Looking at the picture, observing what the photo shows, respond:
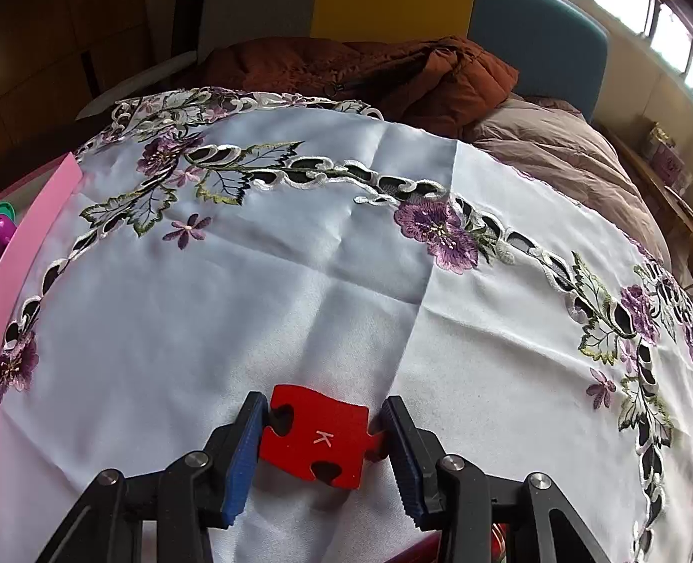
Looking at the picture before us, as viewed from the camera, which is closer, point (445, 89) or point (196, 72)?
point (445, 89)

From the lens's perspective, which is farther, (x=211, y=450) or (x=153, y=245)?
(x=153, y=245)

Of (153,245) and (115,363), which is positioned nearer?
(115,363)

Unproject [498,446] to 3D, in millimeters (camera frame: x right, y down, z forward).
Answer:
(70, 71, 112)

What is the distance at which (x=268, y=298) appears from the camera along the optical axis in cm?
14.1

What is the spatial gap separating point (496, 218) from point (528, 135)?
30.0cm

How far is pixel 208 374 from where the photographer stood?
11.5cm

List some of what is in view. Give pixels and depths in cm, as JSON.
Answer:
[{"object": "brown jacket", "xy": [376, 78], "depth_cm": 43.8}]

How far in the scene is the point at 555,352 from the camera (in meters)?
0.144

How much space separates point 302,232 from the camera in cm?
16.8

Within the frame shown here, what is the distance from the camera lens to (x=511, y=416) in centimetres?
12.1

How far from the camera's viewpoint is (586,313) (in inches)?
6.50

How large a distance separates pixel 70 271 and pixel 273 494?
0.175 m

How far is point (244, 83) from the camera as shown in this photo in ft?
1.422

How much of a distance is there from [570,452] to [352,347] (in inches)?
5.19

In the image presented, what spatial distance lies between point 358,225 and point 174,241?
106 millimetres

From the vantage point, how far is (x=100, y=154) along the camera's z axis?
22.0 centimetres

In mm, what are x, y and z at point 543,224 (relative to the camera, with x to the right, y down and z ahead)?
(162, -52, 213)
